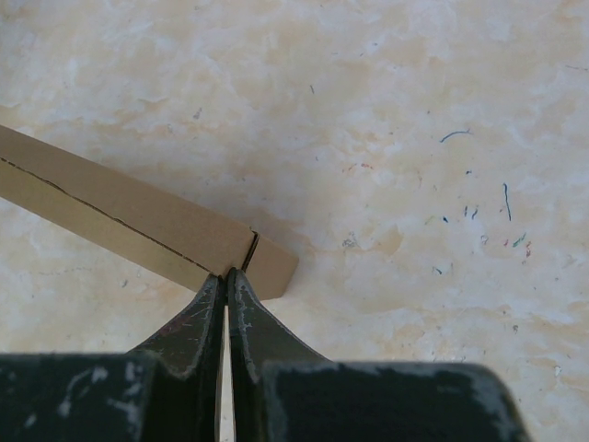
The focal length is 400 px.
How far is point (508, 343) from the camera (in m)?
0.238
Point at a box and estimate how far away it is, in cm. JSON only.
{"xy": [171, 235], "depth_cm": 15.9}
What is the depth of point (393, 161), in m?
0.275
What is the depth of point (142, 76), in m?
0.338
